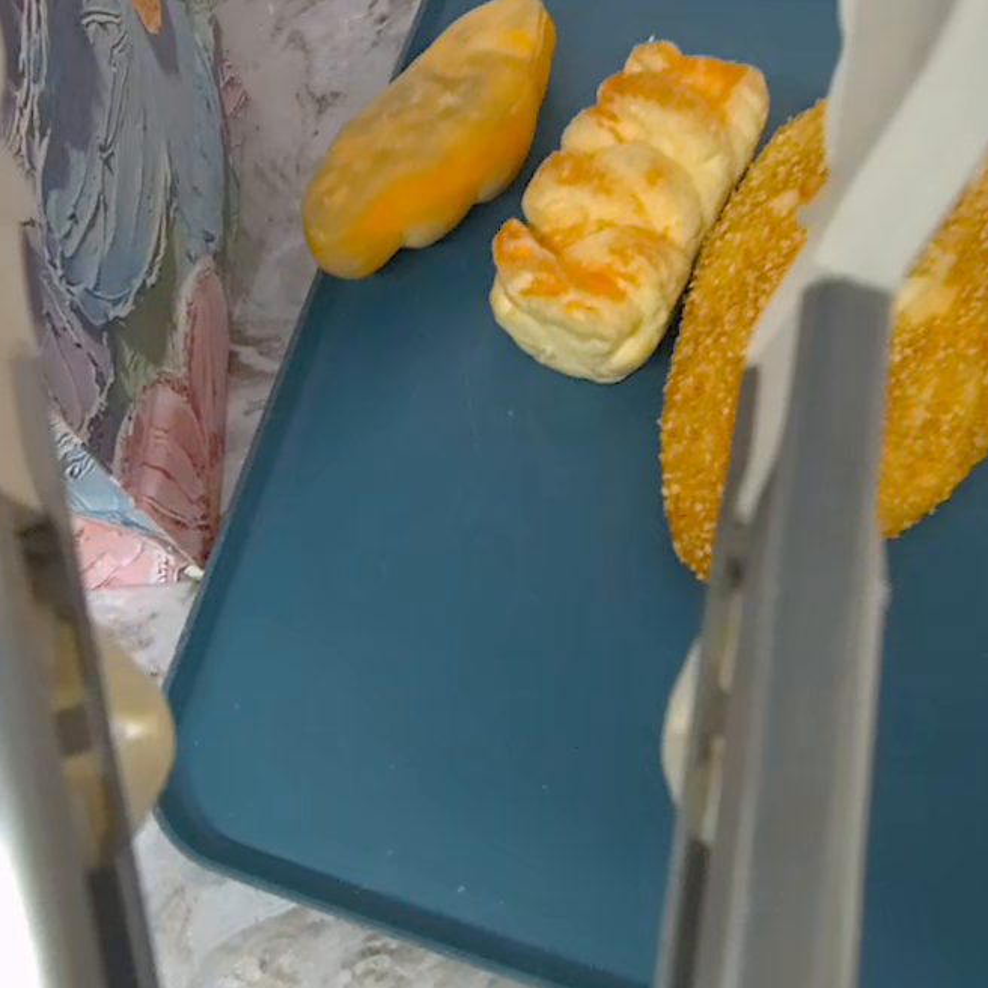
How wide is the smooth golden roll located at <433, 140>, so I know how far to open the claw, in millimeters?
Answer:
53 millimeters
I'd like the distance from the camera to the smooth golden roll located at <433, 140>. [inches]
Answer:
13.4 inches
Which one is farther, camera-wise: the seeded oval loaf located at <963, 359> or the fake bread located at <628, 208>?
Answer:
the fake bread
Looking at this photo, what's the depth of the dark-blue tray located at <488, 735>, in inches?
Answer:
12.0 inches
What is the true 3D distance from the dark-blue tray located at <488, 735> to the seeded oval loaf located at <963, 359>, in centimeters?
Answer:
16.5 centimeters
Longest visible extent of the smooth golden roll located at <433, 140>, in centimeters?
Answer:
12.1 centimeters
